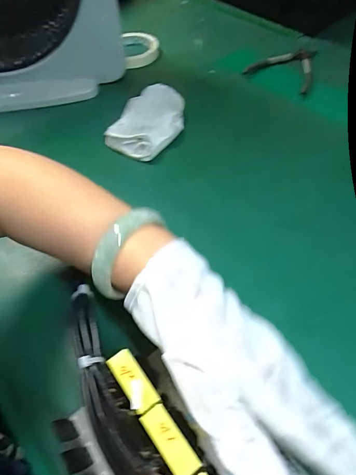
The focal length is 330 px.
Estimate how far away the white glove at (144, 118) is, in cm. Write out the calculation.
Edges: (175, 89), (125, 155)
Actual size parallel to the image plane ≈ 11.8 cm
Size in the image = √((175 − 125)² + (155 − 89)²) = 83 px
Depth = focal length × actual size ÷ size in the image = 330 × 11.8 ÷ 83 = 46.9 cm
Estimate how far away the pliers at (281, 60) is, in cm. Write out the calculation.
Edges: (241, 73), (312, 73)
Actual size parallel to the image plane ≈ 11.9 cm
Size in the image = 312 − 241 = 71 px
Depth = focal length × actual size ÷ size in the image = 330 × 11.9 ÷ 71 = 55.3 cm
